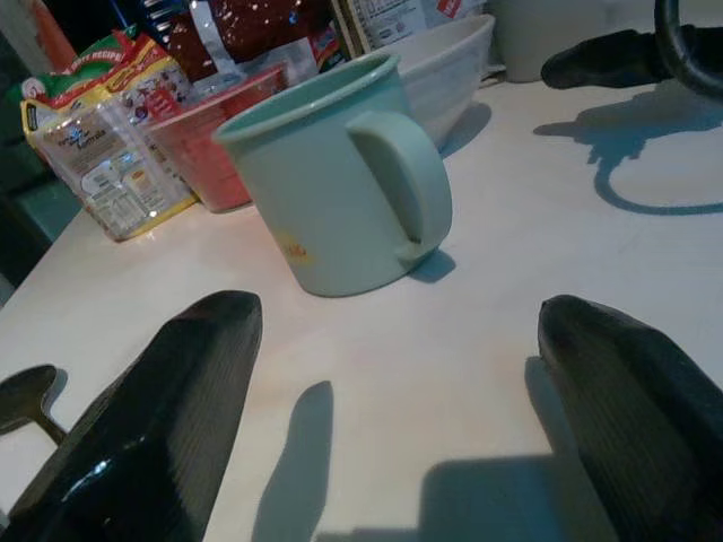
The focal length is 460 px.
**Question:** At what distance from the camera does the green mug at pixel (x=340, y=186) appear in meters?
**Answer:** 0.170 m

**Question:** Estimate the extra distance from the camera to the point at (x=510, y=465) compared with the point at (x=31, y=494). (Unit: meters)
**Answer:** 0.055 m

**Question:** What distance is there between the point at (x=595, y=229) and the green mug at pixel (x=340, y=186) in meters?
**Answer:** 0.098 m

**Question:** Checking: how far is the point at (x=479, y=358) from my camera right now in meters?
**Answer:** 0.142 m

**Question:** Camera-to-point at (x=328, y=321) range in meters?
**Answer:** 0.191 m

